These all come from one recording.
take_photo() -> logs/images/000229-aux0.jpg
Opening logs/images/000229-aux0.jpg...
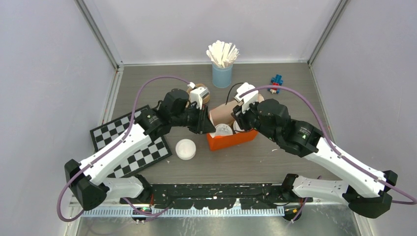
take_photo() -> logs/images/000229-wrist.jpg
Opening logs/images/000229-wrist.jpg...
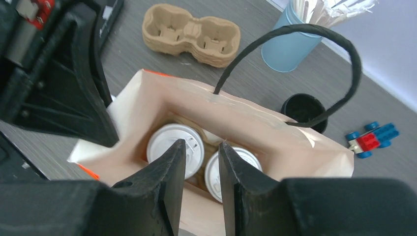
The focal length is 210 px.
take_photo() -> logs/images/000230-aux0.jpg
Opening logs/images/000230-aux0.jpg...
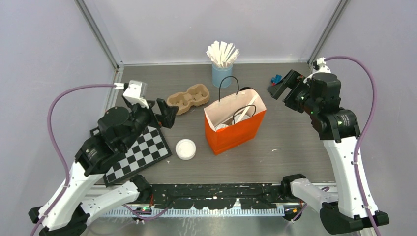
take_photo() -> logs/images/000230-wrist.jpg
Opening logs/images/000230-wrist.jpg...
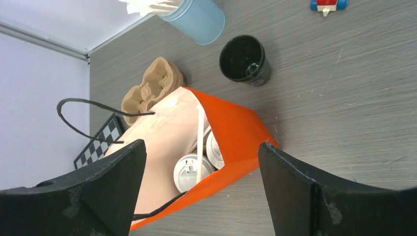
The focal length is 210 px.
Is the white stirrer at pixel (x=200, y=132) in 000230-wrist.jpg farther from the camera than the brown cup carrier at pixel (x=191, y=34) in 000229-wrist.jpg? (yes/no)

No.

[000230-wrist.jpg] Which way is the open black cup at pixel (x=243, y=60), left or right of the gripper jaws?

right

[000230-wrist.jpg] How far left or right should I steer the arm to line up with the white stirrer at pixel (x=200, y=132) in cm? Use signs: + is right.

-0.3

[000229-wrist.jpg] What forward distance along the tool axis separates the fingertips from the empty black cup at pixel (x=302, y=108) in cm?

22.0

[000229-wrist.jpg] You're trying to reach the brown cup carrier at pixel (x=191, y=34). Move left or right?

left

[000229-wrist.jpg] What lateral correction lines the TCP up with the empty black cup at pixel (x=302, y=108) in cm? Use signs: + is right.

+20.5

